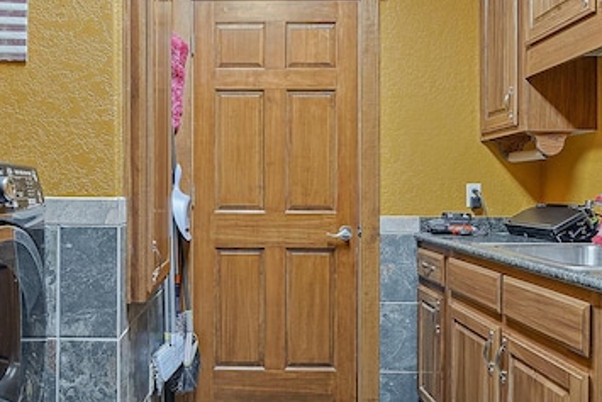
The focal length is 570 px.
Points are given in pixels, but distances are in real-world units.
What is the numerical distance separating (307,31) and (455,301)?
4.82 feet

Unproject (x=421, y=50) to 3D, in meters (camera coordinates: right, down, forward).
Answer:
(0.59, -0.76, 2.93)

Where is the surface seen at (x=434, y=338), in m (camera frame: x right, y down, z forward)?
(0.58, 0.61, 2.58)

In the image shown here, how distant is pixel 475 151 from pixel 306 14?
110 cm

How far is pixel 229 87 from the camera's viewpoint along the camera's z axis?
2817 millimetres

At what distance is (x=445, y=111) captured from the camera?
2964mm

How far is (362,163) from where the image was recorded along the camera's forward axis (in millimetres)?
2889

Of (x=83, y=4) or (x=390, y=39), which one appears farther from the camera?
(x=390, y=39)

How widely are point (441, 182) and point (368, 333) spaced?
0.84 meters

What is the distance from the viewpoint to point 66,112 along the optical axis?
5.17ft

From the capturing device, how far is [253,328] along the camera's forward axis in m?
2.86

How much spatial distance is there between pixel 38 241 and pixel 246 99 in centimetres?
164

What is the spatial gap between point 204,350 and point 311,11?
1.78 metres

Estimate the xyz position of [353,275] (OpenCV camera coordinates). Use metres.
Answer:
(0.25, 0.37, 2.89)

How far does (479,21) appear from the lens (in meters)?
2.94

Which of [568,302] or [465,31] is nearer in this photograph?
[568,302]

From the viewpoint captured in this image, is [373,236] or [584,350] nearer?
[584,350]

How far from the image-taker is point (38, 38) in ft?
5.14

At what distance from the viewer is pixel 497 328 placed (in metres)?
1.96

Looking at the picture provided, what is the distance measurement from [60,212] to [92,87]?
373 millimetres

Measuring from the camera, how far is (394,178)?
292 cm
